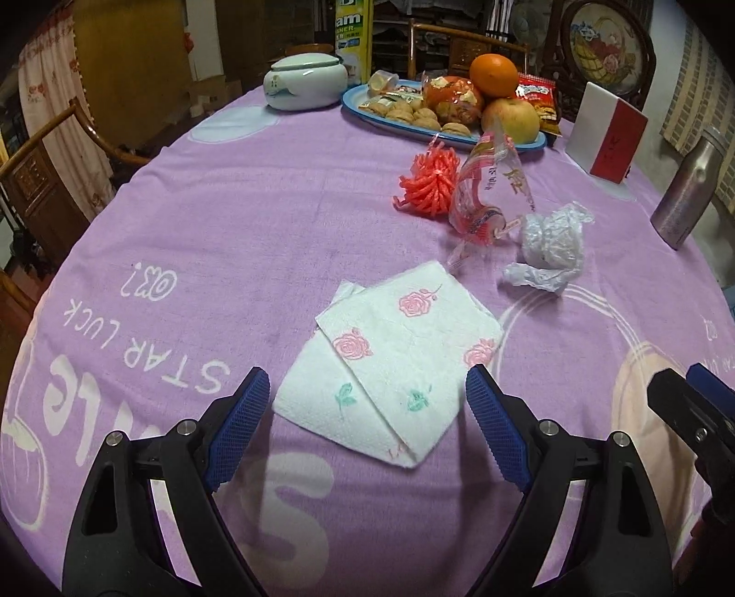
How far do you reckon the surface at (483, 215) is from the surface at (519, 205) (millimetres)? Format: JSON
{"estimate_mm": 26}
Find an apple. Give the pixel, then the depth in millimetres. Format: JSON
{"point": [511, 119], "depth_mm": 273}
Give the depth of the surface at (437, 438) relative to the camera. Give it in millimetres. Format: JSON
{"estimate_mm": 112}
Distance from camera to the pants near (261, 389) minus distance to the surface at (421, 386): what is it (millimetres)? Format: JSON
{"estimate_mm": null}
